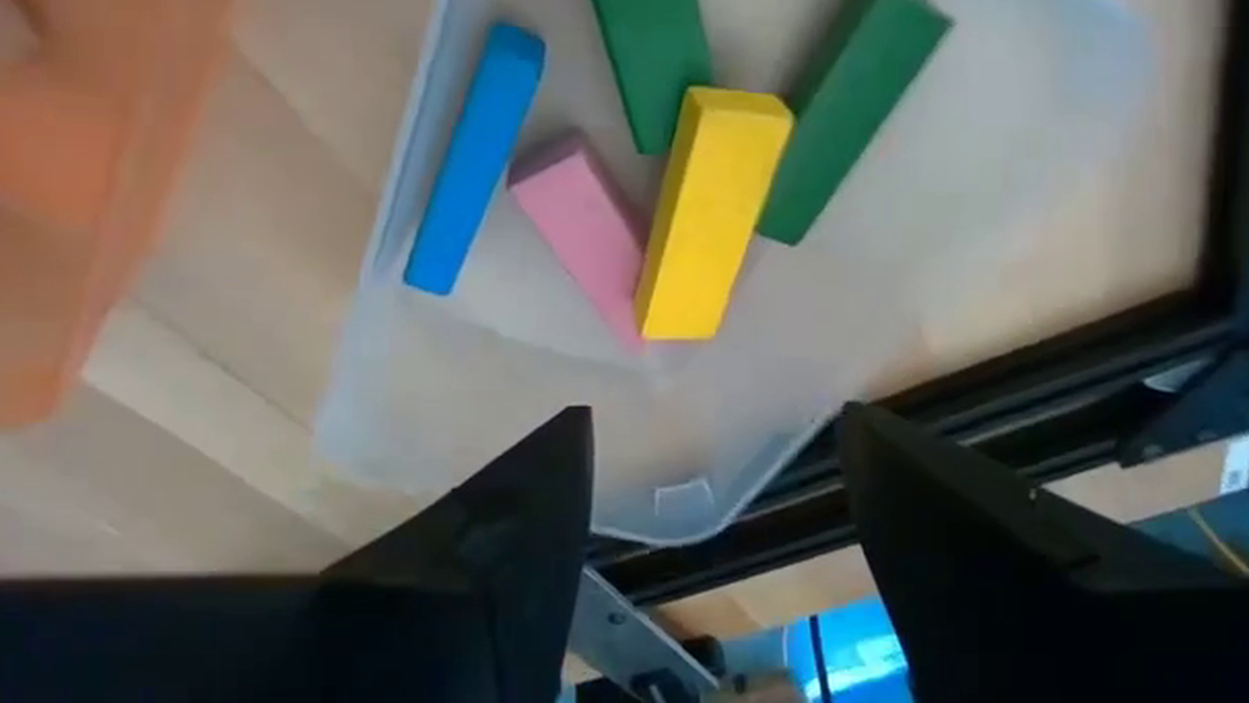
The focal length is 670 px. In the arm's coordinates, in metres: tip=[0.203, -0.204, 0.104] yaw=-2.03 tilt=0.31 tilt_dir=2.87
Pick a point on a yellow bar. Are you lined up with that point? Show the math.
Yellow bar: at (707, 207)
Spot straight below the gripper: (671, 194)
Error right in the image ≈ 0.010 m
Error up in the image ≈ -0.004 m
Image right, in the arm's axes = (cos(yaw), sin(yaw)) = (cos(-2.03), sin(-2.03)) = (-0.443, -0.896)
Image up, in the arm's axes = (-sin(yaw), cos(yaw)) = (0.896, -0.443)
Move = error right · image right + error up · image up = 0.010 · (-0.443, -0.896) + (-0.004) · (0.896, -0.443) = (-0.008, -0.007) m
Goal = tip + move = (0.203, -0.204) + (-0.008, -0.007) = (0.195, -0.211) m
Distance to move = √((-0.008)² + (-0.007)²) = 0.011 m
Lined up (within 0.02 m)? 0.011 < 0.02, so yes
